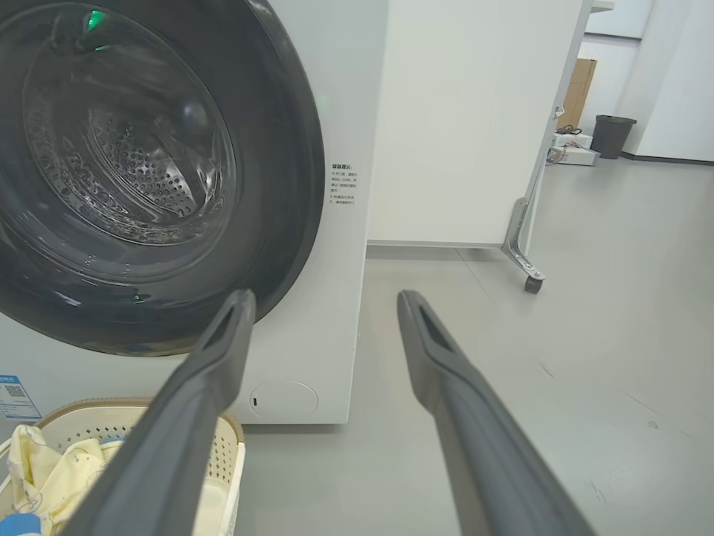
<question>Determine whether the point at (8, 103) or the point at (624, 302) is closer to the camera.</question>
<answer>the point at (8, 103)</answer>
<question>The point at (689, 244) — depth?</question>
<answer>154 cm</answer>
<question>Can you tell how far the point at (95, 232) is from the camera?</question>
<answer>43 cm</answer>
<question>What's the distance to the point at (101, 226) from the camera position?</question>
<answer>43 cm</answer>
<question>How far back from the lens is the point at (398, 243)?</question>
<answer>116 cm</answer>
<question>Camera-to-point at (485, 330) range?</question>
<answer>93 cm</answer>
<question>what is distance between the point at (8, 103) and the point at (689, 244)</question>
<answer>204 cm</answer>
